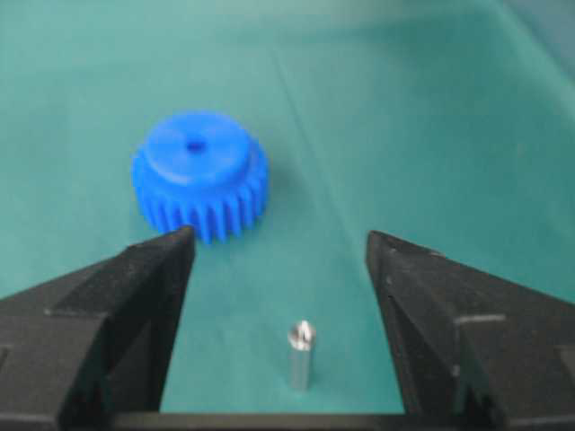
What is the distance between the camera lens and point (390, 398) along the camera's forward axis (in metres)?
0.282

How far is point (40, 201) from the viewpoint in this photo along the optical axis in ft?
1.183

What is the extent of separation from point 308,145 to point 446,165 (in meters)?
0.093

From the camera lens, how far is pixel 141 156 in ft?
1.126

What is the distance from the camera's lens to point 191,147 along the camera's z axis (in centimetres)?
33.8

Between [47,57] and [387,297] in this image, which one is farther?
[47,57]

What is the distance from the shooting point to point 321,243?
0.341 m

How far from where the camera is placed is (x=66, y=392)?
0.081 metres

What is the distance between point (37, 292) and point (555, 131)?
39.3cm

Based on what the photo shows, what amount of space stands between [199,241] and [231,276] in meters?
0.032

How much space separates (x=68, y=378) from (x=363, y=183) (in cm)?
30.7

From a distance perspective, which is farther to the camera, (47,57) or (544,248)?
(47,57)

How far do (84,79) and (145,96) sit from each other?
0.177ft

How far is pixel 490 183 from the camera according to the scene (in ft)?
1.229

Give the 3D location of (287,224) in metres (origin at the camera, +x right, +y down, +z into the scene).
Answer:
(0.002, 0.001, 0.351)

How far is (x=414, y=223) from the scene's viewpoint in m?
0.352

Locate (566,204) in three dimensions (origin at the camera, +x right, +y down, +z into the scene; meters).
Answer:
(0.177, -0.012, 0.365)

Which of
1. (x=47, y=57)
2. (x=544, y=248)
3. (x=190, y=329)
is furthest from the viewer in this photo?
(x=47, y=57)

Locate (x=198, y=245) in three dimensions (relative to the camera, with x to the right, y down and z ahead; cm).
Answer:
(-5.0, 1.3, 34.0)

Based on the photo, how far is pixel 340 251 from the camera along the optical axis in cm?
33.8

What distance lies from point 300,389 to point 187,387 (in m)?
0.055

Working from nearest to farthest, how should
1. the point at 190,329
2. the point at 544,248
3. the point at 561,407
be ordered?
the point at 561,407 < the point at 190,329 < the point at 544,248

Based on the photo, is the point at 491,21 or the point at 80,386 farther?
the point at 491,21
